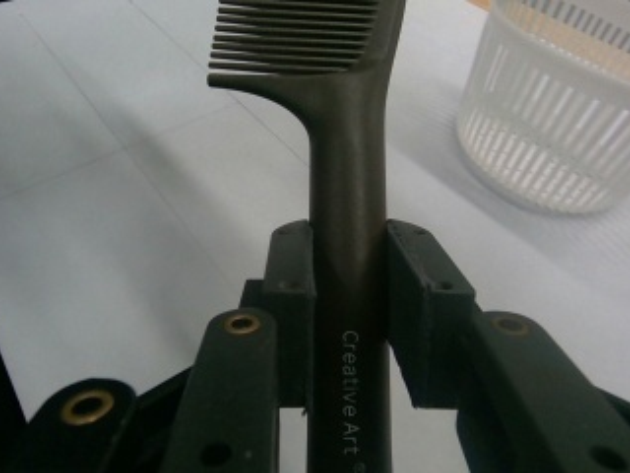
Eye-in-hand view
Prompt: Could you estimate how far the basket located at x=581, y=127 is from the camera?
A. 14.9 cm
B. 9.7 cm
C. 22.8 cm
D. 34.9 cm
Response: C. 22.8 cm

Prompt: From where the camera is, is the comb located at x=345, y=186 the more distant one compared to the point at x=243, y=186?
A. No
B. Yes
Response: A. No

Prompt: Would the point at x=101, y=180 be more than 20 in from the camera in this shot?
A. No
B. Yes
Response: A. No

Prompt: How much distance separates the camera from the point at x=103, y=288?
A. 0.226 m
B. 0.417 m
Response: A. 0.226 m

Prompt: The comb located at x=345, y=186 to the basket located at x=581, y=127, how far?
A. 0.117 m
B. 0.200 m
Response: B. 0.200 m

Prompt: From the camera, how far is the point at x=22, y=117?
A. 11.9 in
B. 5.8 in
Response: A. 11.9 in

